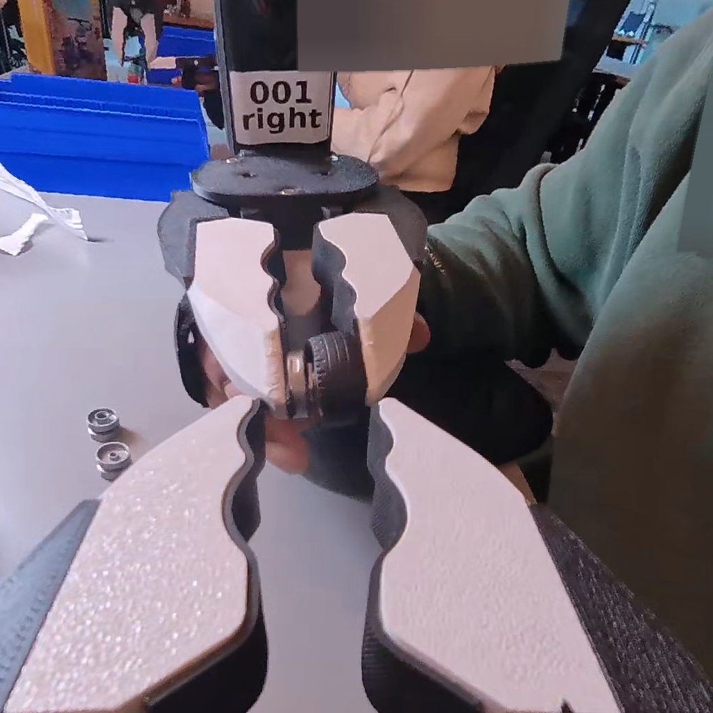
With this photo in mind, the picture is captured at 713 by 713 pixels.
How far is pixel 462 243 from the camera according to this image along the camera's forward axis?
406 millimetres

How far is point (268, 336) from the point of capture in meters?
0.14

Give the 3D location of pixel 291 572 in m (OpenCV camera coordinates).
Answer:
(-0.032, 0.102, 0.246)

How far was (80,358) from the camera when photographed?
1.201ft

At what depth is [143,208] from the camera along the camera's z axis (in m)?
0.62

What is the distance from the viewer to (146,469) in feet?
0.32

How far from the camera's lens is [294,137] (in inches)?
9.80

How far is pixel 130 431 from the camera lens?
313 mm

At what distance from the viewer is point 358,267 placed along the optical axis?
17.7cm

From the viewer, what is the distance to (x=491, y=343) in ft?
1.32
